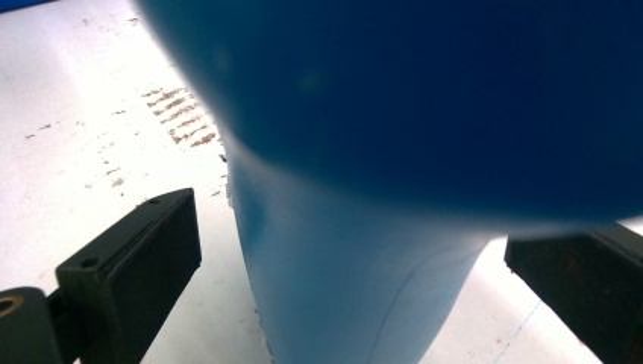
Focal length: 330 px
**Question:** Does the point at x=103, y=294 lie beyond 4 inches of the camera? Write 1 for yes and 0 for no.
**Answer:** 0

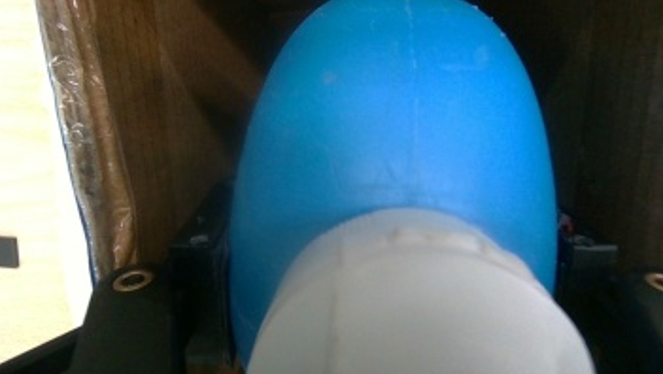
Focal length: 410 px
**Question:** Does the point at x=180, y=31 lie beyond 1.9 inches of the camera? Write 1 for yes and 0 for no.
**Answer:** 1

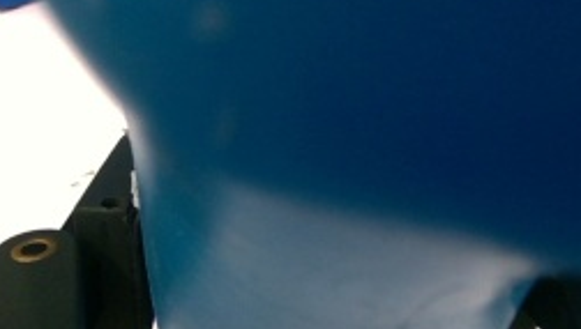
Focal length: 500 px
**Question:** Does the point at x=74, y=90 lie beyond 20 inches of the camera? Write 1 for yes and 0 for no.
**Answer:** 0

